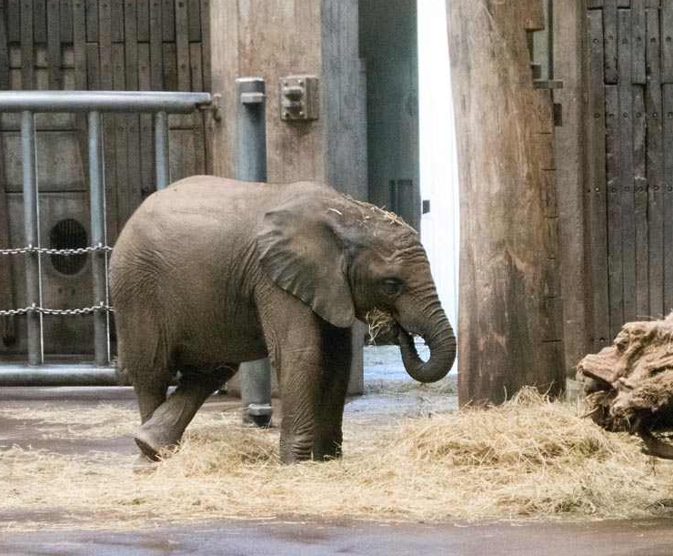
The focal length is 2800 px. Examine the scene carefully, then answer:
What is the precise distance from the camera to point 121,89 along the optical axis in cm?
2458

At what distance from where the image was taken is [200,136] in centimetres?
2422

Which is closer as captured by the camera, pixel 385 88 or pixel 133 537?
pixel 133 537

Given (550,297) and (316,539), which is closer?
(316,539)

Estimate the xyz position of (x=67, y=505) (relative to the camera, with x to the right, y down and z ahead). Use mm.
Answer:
(-1163, 984, 12123)

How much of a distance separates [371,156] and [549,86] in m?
12.0

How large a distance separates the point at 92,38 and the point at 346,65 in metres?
5.46

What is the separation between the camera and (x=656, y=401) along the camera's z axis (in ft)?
34.4

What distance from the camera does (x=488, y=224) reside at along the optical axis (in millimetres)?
15110

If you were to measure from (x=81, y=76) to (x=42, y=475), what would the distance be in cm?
1116

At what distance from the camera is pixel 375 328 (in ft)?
48.2

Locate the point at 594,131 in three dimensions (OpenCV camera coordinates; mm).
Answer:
(2007, -1140, 21815)

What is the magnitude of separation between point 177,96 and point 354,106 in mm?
1245

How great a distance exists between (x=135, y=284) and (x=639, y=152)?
834cm

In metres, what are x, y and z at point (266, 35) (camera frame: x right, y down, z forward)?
(-0.47, -1.64, 18.95)

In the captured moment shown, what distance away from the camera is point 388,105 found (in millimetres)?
27190

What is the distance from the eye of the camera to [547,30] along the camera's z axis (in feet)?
68.5

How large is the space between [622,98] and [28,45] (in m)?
5.70

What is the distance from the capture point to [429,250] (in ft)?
88.2

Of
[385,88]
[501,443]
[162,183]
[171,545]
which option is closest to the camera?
[171,545]

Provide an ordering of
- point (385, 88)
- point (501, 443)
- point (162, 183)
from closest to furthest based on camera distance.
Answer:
1. point (501, 443)
2. point (162, 183)
3. point (385, 88)

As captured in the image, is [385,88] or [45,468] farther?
[385,88]

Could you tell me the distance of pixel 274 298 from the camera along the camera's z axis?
13.9m
